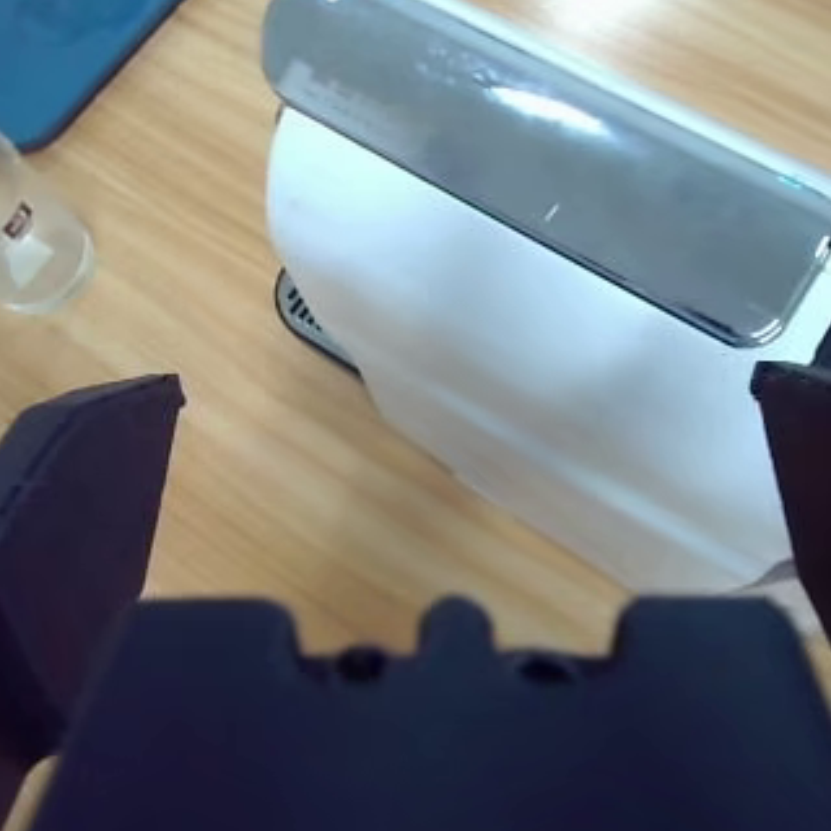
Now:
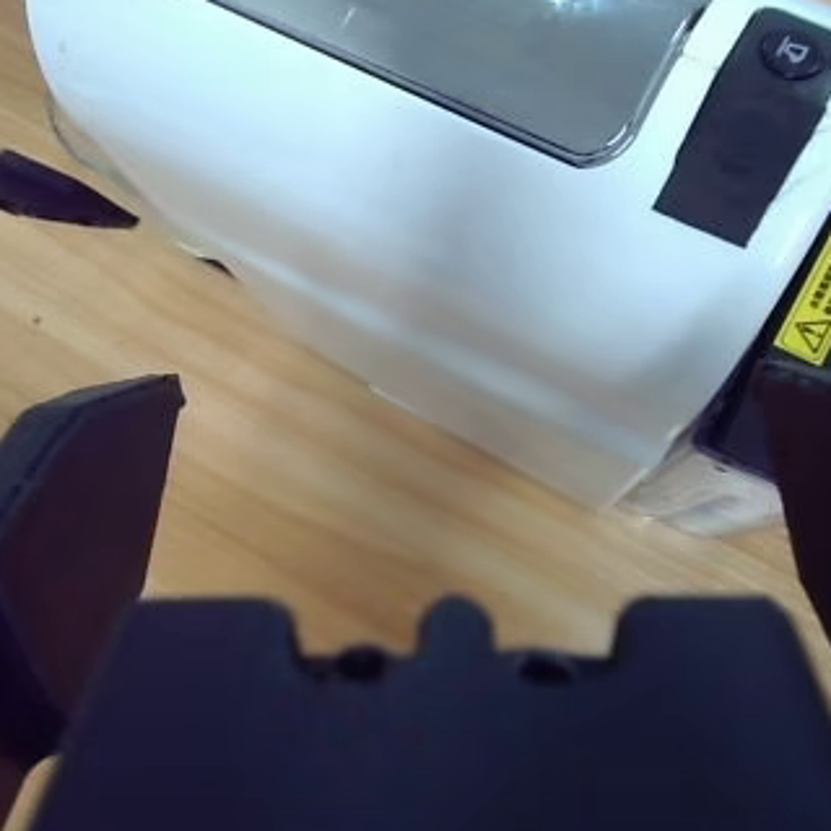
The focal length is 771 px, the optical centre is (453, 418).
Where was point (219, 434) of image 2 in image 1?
[314, 508]
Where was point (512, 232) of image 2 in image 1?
[672, 390]
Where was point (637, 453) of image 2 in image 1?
[740, 571]
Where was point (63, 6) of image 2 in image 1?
[301, 172]
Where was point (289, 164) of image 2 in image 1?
[480, 314]
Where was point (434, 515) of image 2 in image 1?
[509, 599]
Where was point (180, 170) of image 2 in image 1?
[371, 302]
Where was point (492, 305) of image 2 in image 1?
[639, 442]
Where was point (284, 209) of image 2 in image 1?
[463, 345]
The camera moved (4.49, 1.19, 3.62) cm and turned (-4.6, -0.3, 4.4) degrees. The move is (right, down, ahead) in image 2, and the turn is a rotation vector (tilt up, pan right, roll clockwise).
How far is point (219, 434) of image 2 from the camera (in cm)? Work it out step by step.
In image 1: (314, 508)
Lens distortion: small
Without the rotation = (314, 508) rotated by (4.6, 0.3, -4.4) degrees = (324, 456)
Parallax in x = 324 - 219 = 105 px
Pixels from centre = 324 - 453 = -129 px
Depth = (focal length * move right - pixels from centre * move ahead) / parallax = (771 * 4.49 - (-129) * 3.62) / 105 = (3461.79 - (-466.98)) / 105 = 3928.77 / 105 = 37.4 cm
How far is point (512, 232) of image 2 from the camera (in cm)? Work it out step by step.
In image 1: (672, 390)
Lens distortion: small
Without the rotation = (672, 390) rotated by (4.6, 0.3, -4.4) degrees = (673, 311)
Parallax in x = 673 - 512 = 161 px
Pixels from centre = 673 - 453 = 220 px
Depth = (focal length * move right - pixels from centre * move ahead) / parallax = (771 * 4.49 - 220 * 3.62) / 161 = (3461.79 - 796.4) / 161 = 2665.39 / 161 = 16.6 cm
